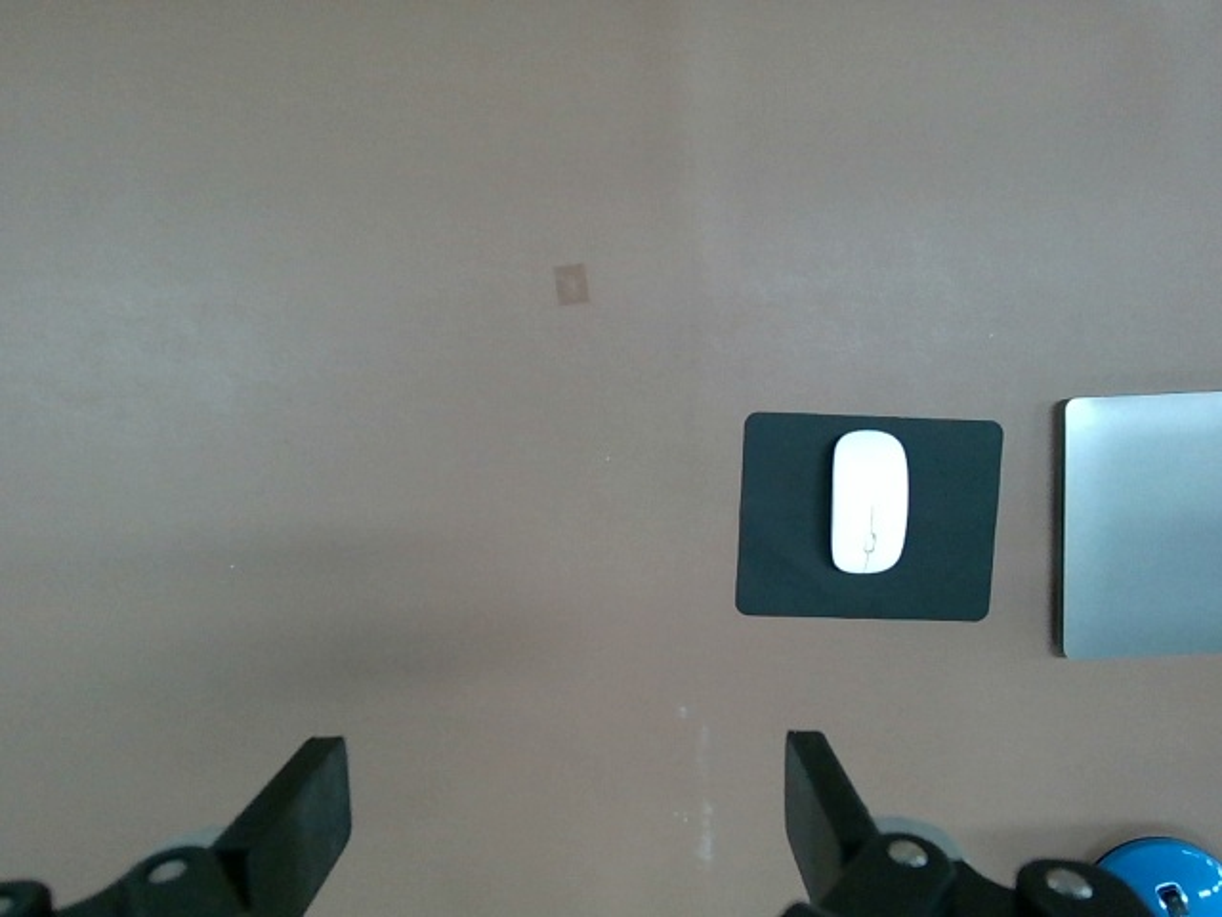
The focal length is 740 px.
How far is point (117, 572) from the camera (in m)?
0.581
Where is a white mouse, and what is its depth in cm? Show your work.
Pixel: (867, 459)
Edge pixels: (869, 430), (869, 572)
Size in the image = 572 - 430 = 142 px
Actual size ~ 11.2 cm
Distance = focal length * actual size / size in the image = 740 * 11.2 / 142 = 58.4 cm
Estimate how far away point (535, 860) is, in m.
0.610
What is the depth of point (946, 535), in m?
0.594
